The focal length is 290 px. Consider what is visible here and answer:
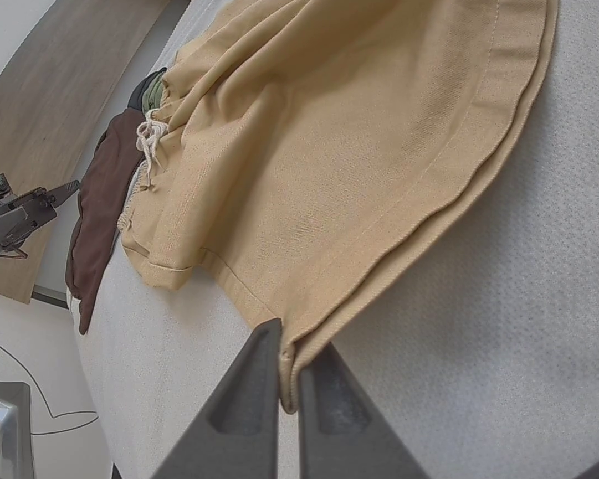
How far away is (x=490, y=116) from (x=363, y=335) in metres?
0.085

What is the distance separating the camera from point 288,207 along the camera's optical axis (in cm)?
13.8

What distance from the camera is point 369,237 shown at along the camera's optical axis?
0.322 feet

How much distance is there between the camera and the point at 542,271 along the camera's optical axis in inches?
2.59

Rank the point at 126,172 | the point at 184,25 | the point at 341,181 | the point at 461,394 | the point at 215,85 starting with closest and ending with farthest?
the point at 461,394 < the point at 341,181 < the point at 215,85 < the point at 126,172 < the point at 184,25

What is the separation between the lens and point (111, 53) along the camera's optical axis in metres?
0.782

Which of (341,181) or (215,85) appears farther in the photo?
(215,85)

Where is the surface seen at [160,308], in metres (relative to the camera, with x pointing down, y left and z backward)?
(0.060, 0.112, -0.224)

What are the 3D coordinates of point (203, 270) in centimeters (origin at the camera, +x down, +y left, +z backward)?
(2.2, 6.3, -18.6)

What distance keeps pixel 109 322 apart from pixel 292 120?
1.120ft

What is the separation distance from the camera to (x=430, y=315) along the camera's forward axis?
87 millimetres

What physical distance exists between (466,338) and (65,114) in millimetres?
1124

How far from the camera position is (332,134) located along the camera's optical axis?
0.130 metres

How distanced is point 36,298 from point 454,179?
108.4cm

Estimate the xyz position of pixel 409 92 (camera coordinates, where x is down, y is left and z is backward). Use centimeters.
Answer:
(-5.7, -4.6, -10.2)

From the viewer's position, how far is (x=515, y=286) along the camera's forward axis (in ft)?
0.231

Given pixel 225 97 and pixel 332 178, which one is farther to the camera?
pixel 225 97

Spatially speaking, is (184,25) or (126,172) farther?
(184,25)

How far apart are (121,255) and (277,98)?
32.7 cm

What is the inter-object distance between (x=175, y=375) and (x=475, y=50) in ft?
0.789

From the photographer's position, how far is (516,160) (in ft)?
0.245

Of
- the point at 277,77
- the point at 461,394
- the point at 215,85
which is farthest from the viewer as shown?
the point at 215,85

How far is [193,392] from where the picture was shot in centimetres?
16.3
